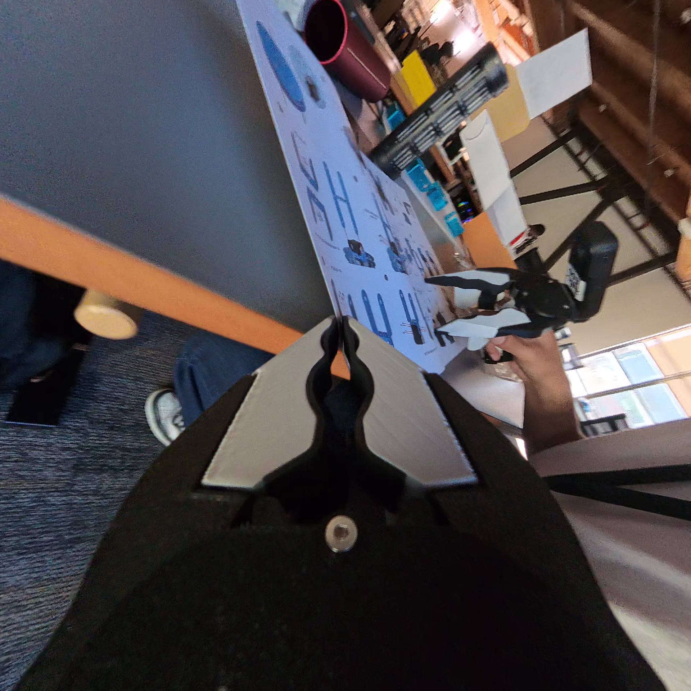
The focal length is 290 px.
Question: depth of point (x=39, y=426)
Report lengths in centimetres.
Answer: 59.9 centimeters

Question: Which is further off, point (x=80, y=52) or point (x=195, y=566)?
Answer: point (x=80, y=52)

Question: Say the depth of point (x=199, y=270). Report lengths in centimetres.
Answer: 12.7 centimeters

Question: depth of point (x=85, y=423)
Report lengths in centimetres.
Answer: 65.6 centimeters

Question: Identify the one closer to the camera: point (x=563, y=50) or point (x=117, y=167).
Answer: point (x=117, y=167)

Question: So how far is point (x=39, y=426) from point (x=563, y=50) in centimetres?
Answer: 199.0 centimeters

